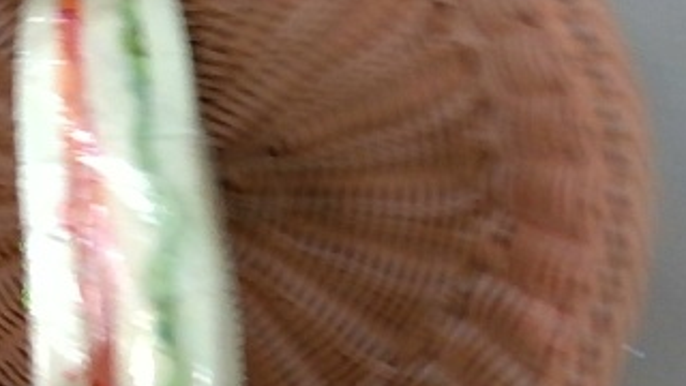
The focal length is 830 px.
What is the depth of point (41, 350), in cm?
20.4
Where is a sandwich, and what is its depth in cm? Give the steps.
Position in the image: (116, 245)
Opposite edges: (23, 238), (219, 222)
Span in pixels = √((219 - 23)² + (238 - 222)²) = 197 px
Actual span ≈ 5.2 cm
Depth = focal length · actual span / span in pixels = 830 · 5.2 / 197 = 21.9 cm
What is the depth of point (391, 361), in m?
0.302
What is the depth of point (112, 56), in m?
0.245
